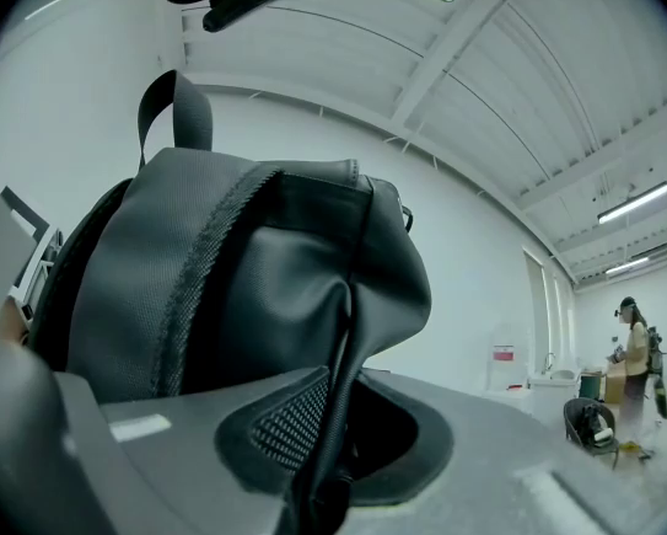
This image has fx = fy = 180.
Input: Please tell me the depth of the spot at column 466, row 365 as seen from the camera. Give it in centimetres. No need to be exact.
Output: roughly 91 centimetres
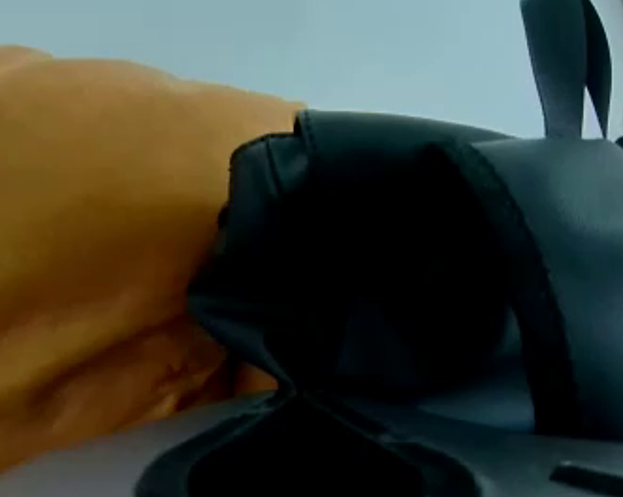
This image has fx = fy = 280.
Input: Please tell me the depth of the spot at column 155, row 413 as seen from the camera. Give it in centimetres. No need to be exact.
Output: roughly 16 centimetres
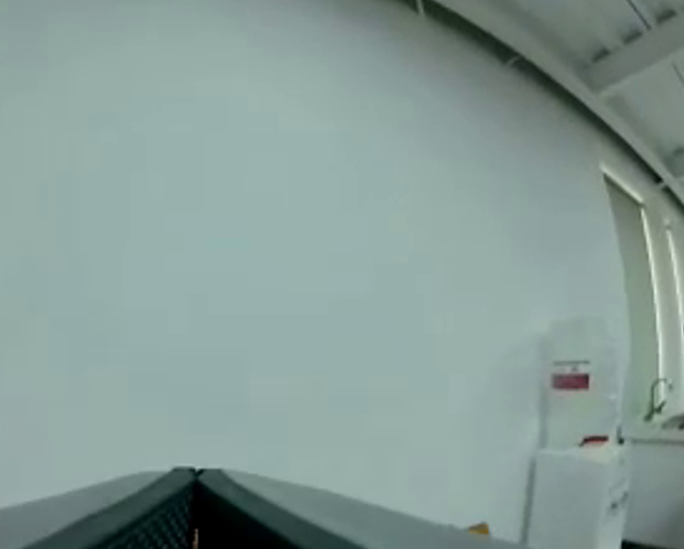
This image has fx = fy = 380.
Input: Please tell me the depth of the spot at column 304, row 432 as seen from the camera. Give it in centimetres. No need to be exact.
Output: roughly 89 centimetres
